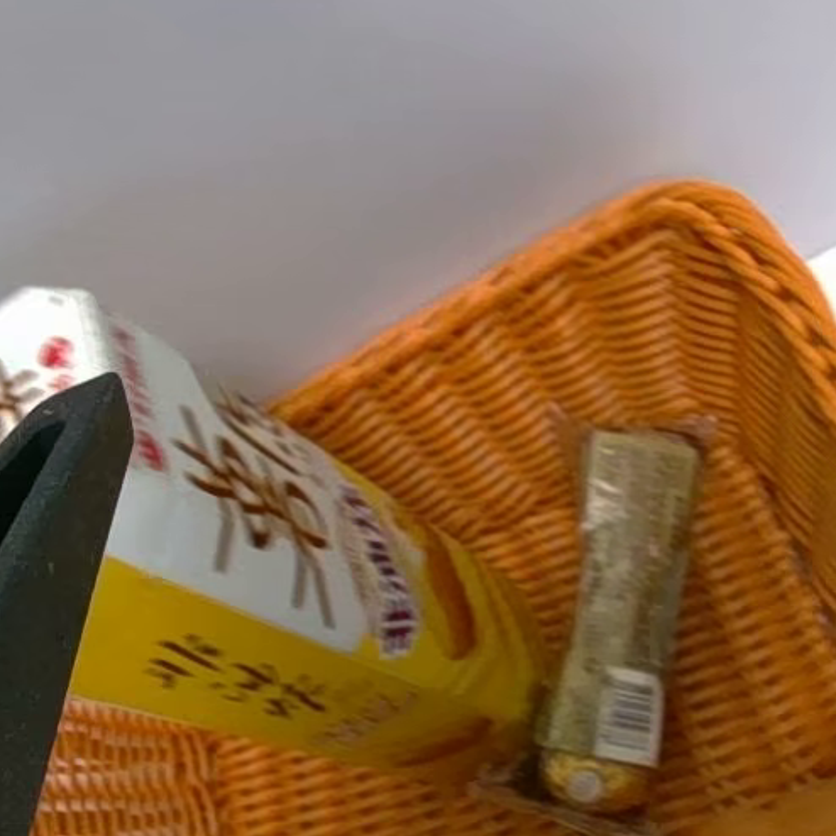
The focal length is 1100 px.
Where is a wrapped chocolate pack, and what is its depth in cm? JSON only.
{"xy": [615, 625], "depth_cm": 31.3}
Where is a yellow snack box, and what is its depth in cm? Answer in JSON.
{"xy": [263, 591], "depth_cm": 21.2}
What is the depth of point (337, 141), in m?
0.28
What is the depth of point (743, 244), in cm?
29.9
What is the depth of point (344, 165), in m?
0.29
